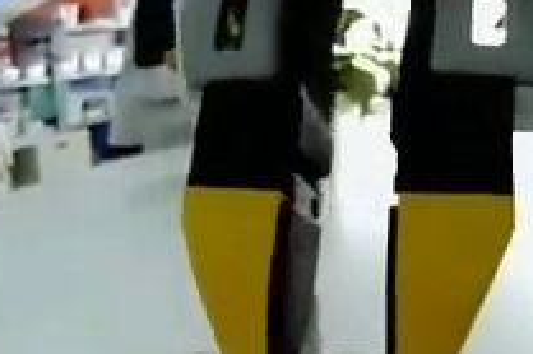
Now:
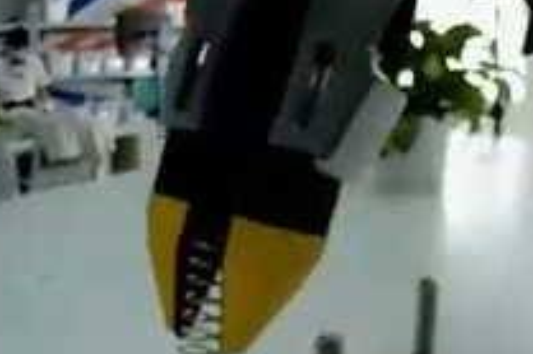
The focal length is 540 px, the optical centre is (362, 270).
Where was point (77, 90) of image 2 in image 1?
out of view
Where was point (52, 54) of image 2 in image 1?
out of view
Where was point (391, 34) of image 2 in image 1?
moved
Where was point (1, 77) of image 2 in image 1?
out of view
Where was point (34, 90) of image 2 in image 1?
out of view
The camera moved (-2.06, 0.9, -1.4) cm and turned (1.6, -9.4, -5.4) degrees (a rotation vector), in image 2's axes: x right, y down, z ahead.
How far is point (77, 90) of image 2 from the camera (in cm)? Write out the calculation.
Match in image 1: out of view, so can't triangulate
Depth by eye ≈ 366.7 cm
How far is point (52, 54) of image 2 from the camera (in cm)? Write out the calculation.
Match in image 1: out of view, so can't triangulate
Depth by eye ≈ 371.0 cm
